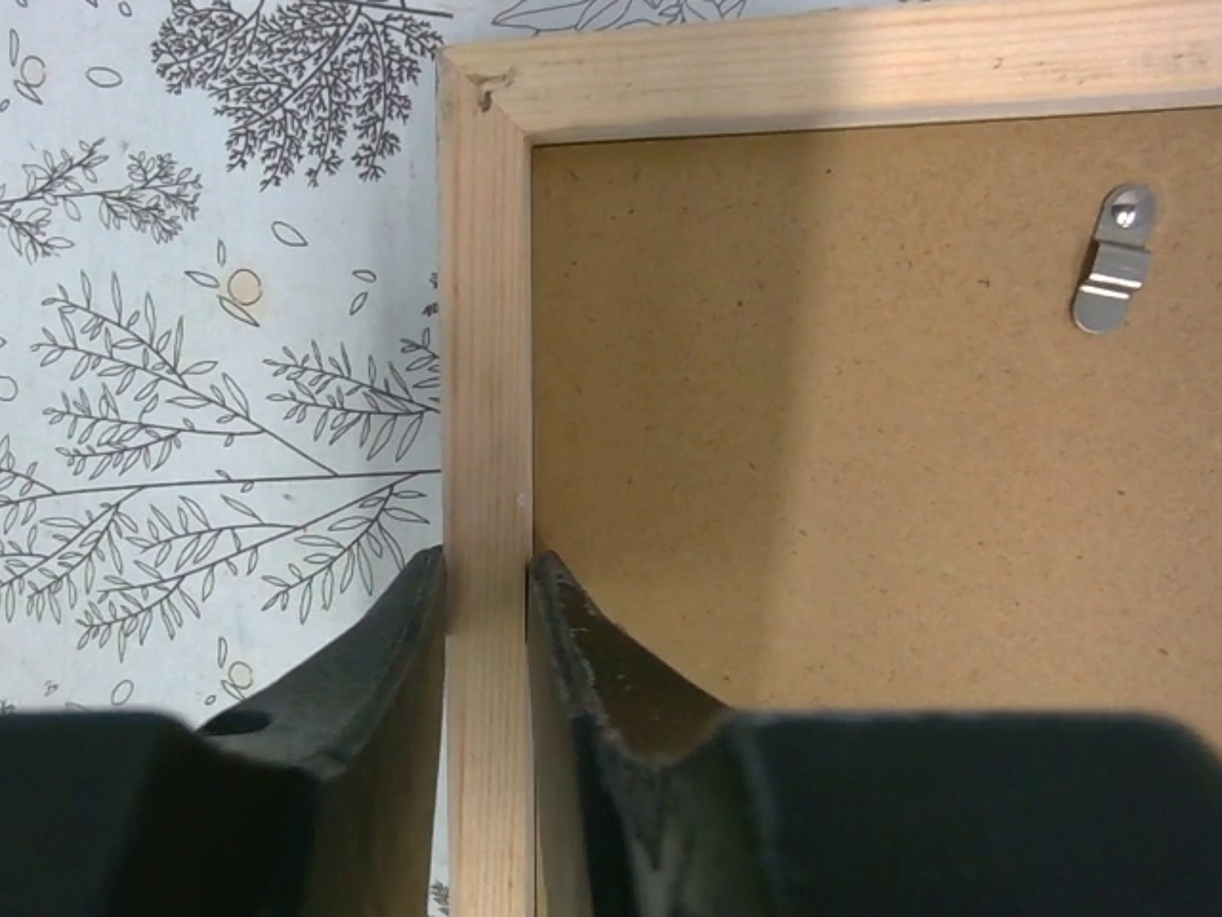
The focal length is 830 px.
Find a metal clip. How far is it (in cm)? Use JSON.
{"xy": [1121, 258], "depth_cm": 13.0}
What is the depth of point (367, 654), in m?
0.10
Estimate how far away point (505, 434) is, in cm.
14.2
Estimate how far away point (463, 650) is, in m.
0.15
